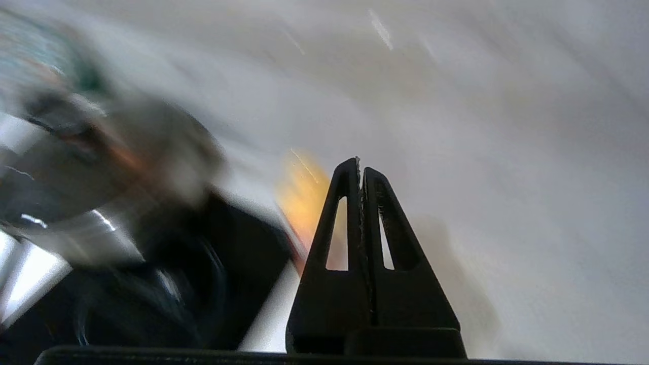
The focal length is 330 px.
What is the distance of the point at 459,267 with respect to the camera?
1.456 feet

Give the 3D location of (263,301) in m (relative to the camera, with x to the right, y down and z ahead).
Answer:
(-0.083, 0.154, 0.439)

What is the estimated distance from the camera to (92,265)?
0.44 m

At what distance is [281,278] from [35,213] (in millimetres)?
314

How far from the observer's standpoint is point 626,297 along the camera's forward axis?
1.282 ft

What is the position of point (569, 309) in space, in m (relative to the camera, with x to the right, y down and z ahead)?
(0.312, 0.158, 0.416)

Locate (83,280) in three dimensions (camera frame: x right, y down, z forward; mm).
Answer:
(-335, 130, 451)

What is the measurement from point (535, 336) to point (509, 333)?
32 millimetres

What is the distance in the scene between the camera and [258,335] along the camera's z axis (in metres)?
0.41

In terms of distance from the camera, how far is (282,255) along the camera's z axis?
0.48 m

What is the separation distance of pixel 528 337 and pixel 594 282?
0.346 ft

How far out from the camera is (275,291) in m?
0.45

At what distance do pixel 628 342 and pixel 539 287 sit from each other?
104mm

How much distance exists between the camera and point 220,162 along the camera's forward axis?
545mm

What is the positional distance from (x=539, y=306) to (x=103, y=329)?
1.850 ft

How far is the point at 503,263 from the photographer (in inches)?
17.14

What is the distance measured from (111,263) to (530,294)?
0.56 meters

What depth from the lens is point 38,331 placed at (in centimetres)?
42.2
